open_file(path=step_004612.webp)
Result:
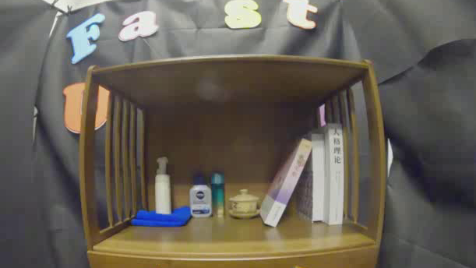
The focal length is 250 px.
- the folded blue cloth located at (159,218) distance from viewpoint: 56.8cm
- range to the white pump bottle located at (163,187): 68.9cm
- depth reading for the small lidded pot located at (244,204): 65.0cm
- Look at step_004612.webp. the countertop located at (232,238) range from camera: 46.4cm
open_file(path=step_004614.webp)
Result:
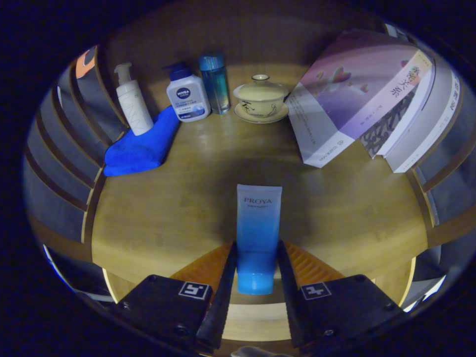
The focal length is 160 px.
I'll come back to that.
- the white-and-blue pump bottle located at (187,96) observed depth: 23.0cm
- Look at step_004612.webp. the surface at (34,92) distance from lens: 91.5cm
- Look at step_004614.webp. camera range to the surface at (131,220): 18.8cm
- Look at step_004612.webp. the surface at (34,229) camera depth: 76.6cm
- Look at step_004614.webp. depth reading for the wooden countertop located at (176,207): 19.1cm
